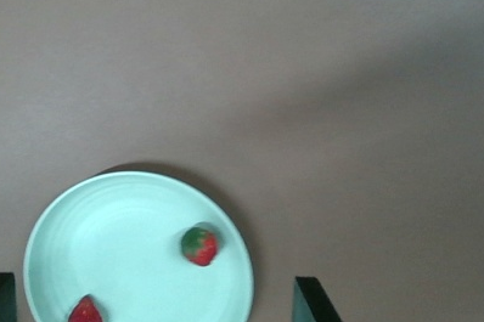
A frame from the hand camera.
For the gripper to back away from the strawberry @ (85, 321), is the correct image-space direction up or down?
up
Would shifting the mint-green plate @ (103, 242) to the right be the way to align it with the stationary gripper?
yes
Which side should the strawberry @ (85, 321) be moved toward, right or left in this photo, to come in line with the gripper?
right
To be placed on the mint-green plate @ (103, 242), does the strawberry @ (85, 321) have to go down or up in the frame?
up
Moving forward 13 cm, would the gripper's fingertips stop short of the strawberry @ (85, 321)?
yes
